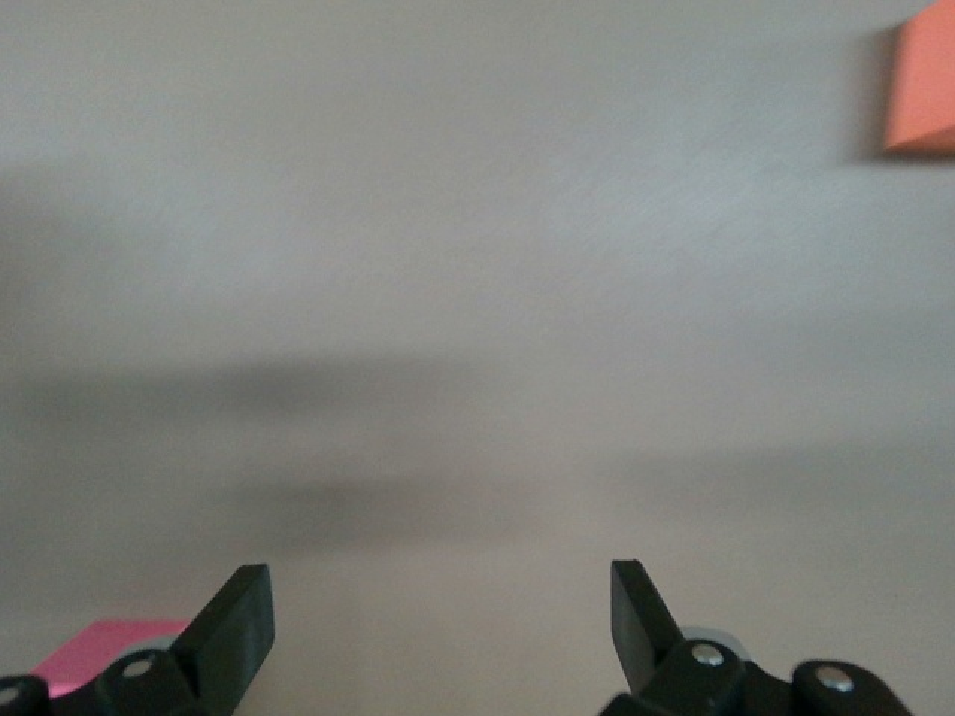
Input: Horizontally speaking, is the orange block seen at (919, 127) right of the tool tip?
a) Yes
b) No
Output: a
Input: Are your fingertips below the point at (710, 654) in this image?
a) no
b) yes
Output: a
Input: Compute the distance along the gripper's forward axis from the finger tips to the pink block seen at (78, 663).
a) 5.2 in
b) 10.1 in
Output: a
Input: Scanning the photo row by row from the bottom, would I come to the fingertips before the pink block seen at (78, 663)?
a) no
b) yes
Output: a
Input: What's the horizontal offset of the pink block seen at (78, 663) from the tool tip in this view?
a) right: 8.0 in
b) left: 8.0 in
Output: b
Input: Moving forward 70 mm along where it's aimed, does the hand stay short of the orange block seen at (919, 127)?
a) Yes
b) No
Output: a
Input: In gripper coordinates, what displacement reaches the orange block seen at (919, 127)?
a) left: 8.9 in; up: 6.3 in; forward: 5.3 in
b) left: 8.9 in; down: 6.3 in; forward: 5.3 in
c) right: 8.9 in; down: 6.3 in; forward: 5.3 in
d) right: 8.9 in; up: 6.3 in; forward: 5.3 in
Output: d
